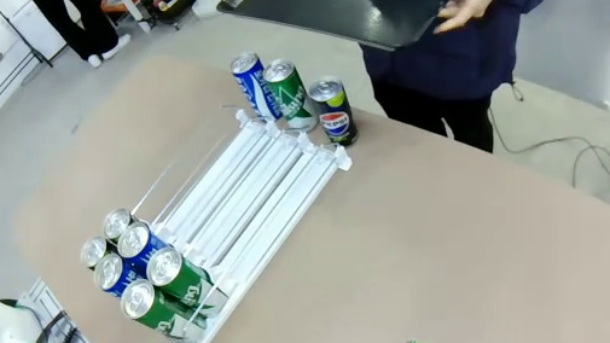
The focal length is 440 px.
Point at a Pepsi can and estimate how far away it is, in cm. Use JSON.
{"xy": [329, 91], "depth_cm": 61.4}
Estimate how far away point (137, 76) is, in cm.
104.3
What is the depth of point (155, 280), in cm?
51.3
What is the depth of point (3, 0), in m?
3.114
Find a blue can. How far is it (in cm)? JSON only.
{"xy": [245, 67], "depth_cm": 68.4}
